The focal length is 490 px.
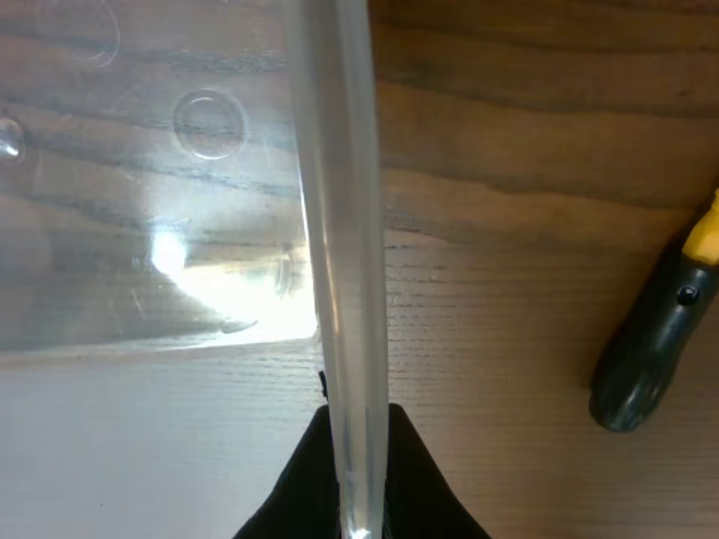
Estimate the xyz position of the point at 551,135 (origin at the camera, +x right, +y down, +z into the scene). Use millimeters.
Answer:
(58, -41, 147)

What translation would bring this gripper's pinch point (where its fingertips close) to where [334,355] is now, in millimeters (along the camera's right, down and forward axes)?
(-8, -2, 86)

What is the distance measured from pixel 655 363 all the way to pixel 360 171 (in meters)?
0.125

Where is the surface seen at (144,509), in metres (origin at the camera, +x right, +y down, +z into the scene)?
(-0.103, 0.116, 0.232)

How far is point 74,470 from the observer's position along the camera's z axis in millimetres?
215

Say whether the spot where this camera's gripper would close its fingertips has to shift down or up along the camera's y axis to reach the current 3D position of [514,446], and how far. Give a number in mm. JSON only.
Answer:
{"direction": "down", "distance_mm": 46}

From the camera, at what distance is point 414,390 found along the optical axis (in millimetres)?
199

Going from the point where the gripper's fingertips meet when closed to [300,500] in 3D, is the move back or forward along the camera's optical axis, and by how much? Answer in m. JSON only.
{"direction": "back", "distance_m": 0.034}

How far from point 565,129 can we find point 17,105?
15.9 centimetres

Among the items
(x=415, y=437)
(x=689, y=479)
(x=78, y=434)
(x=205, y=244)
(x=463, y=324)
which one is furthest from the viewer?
(x=689, y=479)

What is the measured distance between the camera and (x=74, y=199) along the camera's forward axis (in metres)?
0.150

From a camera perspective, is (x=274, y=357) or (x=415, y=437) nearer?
(x=415, y=437)

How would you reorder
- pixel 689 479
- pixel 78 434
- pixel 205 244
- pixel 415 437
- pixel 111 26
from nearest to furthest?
1. pixel 415 437
2. pixel 111 26
3. pixel 205 244
4. pixel 78 434
5. pixel 689 479

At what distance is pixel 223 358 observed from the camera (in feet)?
0.607

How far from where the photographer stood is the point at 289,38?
0.428 feet

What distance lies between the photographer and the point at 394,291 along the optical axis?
174 millimetres

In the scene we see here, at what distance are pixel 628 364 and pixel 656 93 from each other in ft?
0.308

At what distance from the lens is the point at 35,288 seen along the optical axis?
0.166 m

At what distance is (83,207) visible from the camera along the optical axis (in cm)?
15.1

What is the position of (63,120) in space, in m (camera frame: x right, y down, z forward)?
(-0.085, -0.043, 0.138)

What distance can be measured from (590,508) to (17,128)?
0.293 metres

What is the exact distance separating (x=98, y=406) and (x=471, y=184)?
169 mm

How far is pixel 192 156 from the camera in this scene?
0.145m

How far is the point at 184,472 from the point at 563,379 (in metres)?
0.171

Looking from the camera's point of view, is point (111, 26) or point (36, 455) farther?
point (36, 455)

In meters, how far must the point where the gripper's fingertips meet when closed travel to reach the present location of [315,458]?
0.025

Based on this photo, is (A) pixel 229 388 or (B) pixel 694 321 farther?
(A) pixel 229 388
